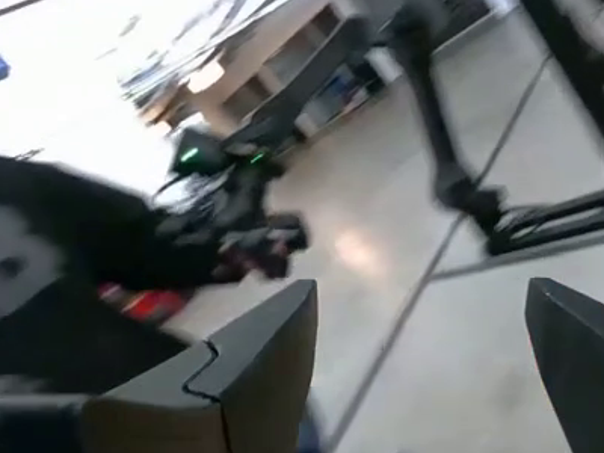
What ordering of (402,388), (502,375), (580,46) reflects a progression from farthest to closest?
(402,388)
(502,375)
(580,46)

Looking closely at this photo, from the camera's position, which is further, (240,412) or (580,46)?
(580,46)

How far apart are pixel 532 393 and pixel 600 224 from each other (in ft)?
3.870

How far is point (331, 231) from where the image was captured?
4.553 meters

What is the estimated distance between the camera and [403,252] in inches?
125.80

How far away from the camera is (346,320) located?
3012 mm

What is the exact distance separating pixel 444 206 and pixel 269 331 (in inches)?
27.78

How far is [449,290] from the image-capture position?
97.23 inches

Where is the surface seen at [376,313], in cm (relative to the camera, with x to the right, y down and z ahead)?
(44.2, 50.7, 282.6)

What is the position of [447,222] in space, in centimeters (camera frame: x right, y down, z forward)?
(95.4, -2.4, 308.9)

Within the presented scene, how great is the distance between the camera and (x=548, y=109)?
3.330 metres

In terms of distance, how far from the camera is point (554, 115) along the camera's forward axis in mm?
3178

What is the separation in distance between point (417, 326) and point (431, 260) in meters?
0.559

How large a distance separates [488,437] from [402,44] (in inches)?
56.25

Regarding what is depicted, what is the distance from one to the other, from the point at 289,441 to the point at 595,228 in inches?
27.53

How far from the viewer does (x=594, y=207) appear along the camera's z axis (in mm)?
666

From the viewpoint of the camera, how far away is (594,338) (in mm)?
72

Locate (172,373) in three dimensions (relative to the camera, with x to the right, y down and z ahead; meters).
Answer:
(-0.017, 0.019, 0.067)

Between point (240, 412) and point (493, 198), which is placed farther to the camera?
point (493, 198)

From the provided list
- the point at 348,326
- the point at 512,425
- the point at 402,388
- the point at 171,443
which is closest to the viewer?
the point at 171,443

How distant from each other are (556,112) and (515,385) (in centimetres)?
230.6

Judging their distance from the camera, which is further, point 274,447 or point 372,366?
point 372,366

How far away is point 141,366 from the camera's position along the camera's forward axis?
0.542m
